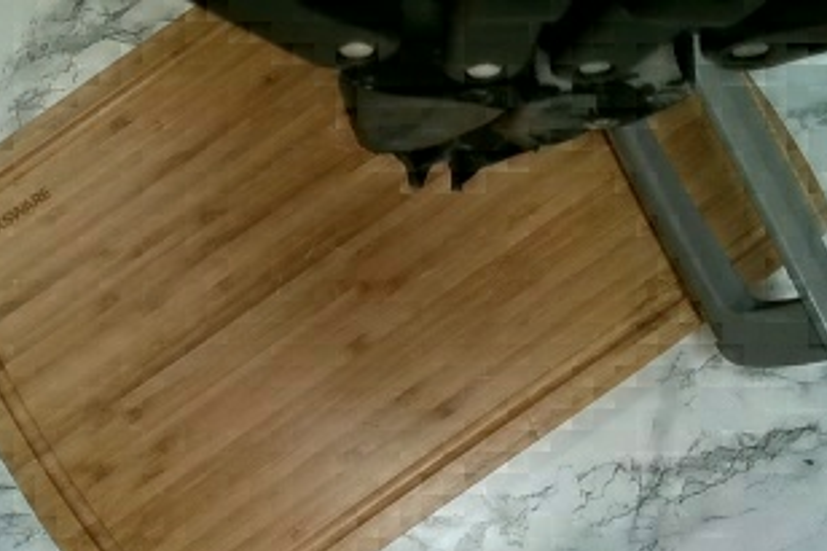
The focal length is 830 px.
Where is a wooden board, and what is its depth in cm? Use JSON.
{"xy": [304, 350], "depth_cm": 42.4}
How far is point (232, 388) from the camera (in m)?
0.426
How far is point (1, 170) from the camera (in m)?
0.459
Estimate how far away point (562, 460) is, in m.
0.419
